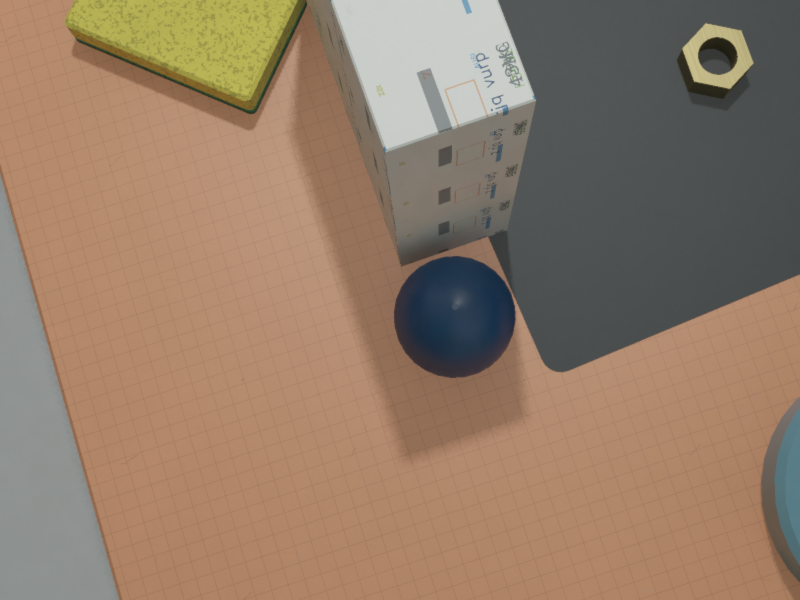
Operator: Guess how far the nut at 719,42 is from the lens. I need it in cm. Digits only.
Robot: 69.6
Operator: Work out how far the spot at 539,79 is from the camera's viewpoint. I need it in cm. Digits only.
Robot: 70.6
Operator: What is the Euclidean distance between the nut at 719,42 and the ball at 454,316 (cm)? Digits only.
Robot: 21.2
